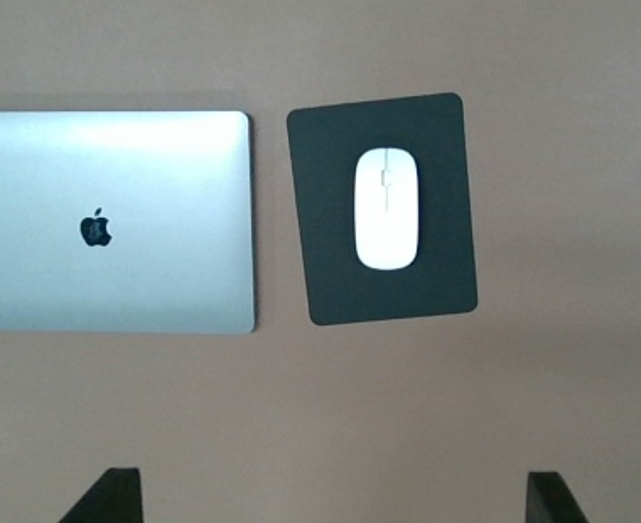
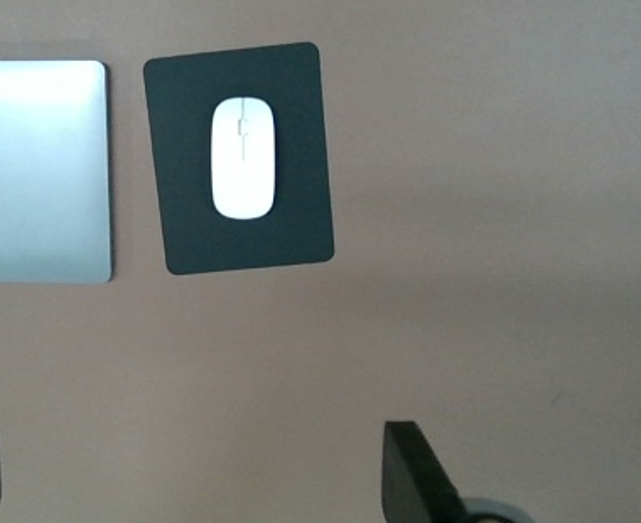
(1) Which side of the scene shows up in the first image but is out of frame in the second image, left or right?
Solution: left
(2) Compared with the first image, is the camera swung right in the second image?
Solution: yes
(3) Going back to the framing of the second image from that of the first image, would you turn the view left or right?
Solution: right
